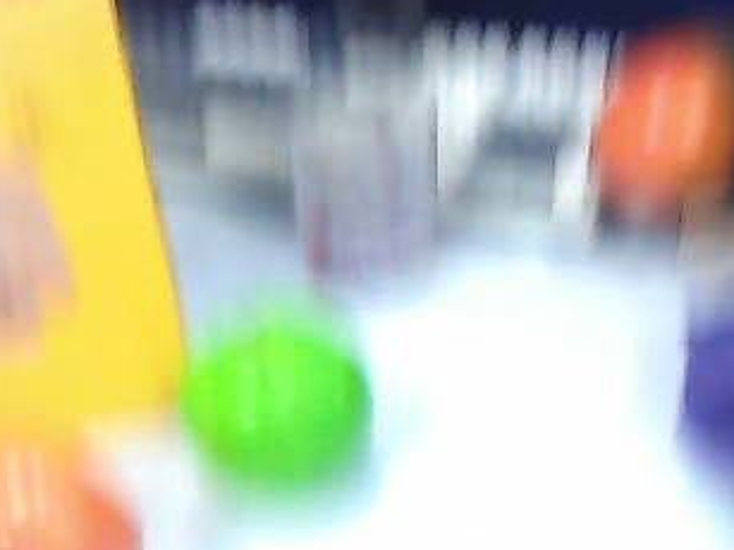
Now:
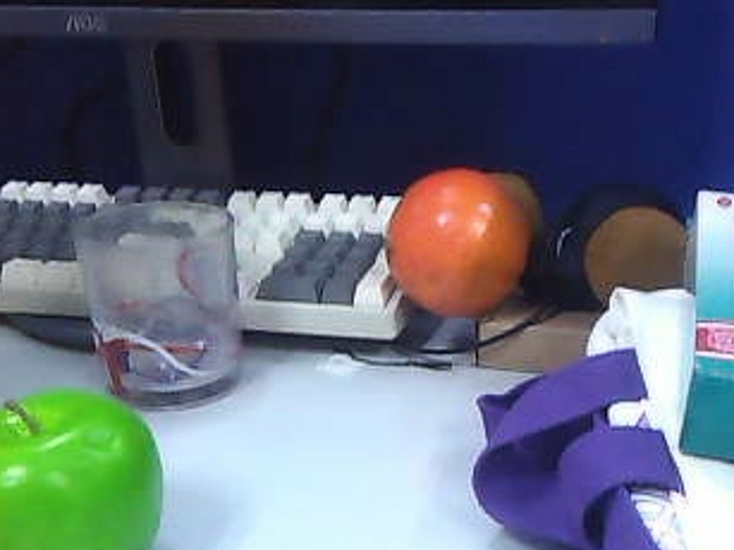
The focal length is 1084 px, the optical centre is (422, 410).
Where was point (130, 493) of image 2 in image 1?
[344, 422]
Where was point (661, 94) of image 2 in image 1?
out of view
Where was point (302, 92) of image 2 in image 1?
out of view
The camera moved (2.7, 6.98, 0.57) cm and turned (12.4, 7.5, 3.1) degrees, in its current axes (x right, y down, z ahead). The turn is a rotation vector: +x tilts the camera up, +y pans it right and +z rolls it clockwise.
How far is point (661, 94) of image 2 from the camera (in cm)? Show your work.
Match in image 1: out of view, so can't triangulate
Estimated depth ~ 66.9 cm
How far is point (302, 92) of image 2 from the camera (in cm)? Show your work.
Match in image 1: out of view, so can't triangulate
Estimated depth ~ 72.1 cm
